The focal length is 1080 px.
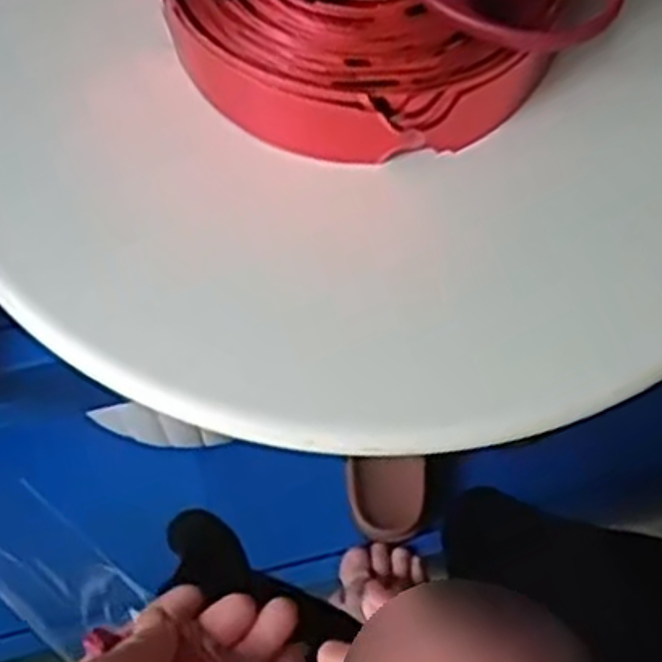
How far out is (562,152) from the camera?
1.524ft

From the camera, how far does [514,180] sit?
0.462 meters

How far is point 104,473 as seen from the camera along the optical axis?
94.3cm

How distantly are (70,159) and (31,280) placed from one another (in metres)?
0.060

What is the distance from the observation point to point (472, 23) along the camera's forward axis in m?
0.429

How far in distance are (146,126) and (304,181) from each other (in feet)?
0.243

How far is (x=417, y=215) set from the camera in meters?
0.458

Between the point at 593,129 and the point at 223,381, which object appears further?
the point at 593,129

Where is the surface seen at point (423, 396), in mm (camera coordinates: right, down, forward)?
(37, 26, 427)

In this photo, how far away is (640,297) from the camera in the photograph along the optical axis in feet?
1.437

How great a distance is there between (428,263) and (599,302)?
71mm

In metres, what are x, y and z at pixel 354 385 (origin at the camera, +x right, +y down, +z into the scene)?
(0.009, 0.022, 0.428)

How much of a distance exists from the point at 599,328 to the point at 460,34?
12.9 centimetres

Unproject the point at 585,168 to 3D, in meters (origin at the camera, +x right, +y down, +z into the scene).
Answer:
(0.107, -0.067, 0.459)

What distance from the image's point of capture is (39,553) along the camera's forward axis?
926mm

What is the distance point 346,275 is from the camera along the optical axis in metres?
0.447

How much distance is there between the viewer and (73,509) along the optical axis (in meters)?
0.938

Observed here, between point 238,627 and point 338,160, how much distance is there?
0.198m

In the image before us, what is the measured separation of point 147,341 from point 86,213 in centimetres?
6.6
